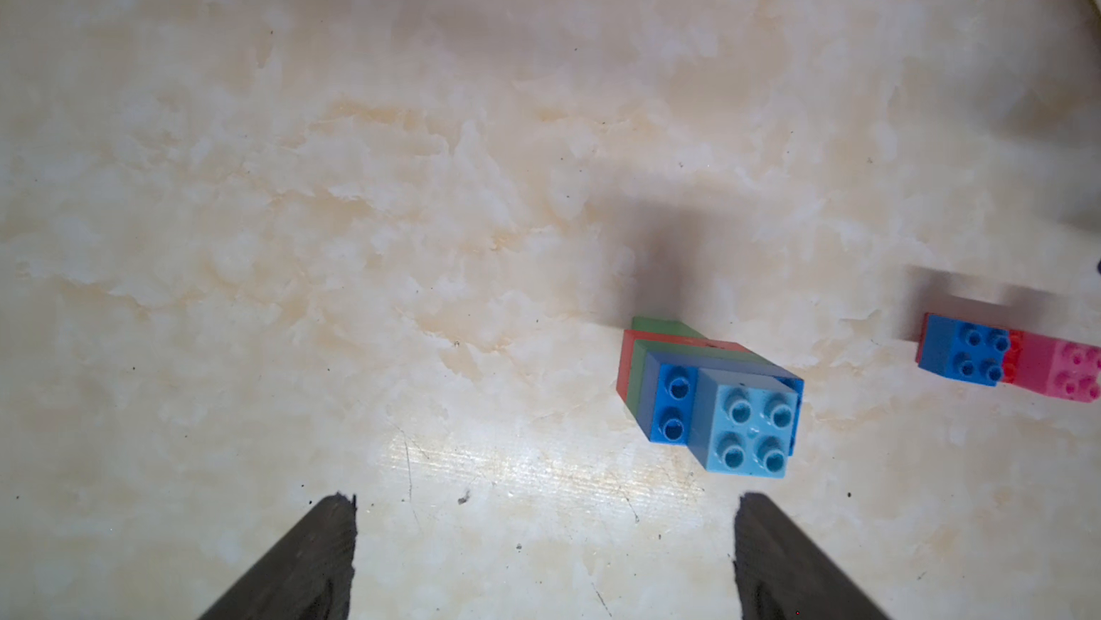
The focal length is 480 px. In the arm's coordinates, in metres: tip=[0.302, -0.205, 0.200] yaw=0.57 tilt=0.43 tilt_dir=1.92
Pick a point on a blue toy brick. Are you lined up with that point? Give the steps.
Blue toy brick: at (962, 348)
Where the gripper would land: (504, 335)
Offset right in the picture: about 0.258 m
Offset up in the picture: about -0.006 m
Picture right, in the arm's axes = (cos(yaw), sin(yaw)) = (cos(0.57), sin(0.57)) = (0.842, 0.540)
Picture up, in the arm's axes = (-sin(yaw), cos(yaw)) = (-0.540, 0.842)
Move = offset right * picture right + offset up * picture up = 0.258 * (0.842, 0.540) + (-0.006) * (-0.540, 0.842) = (0.220, 0.134) m
Target = tip + move = (0.302, -0.205) + (0.220, 0.134) = (0.522, -0.071) m
Length of the move = sqrt(0.220^2 + 0.134^2) = 0.258 m
Lined up (within 0.02 m)? 0.258 >= 0.02, so no
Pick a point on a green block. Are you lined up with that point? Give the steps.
Green block: at (644, 348)
Where the gripper would land: (504, 335)
Offset right in the picture: about 0.061 m
Offset up in the picture: about 0.007 m (measured parallel to the ground, though from here the point appears below the landing spot)
Picture right, in the arm's axes = (cos(yaw), sin(yaw)) = (cos(0.57), sin(0.57)) = (0.842, 0.540)
Picture up, in the arm's axes = (-sin(yaw), cos(yaw)) = (-0.540, 0.842)
Move = offset right * picture right + offset up * picture up = 0.061 * (0.842, 0.540) + 0.007 * (-0.540, 0.842) = (0.048, 0.039) m
Target = tip + move = (0.302, -0.205) + (0.048, 0.039) = (0.350, -0.166) m
Length of the move = sqrt(0.048^2 + 0.039^2) = 0.062 m
Lined up (within 0.02 m)? 0.062 >= 0.02, so no
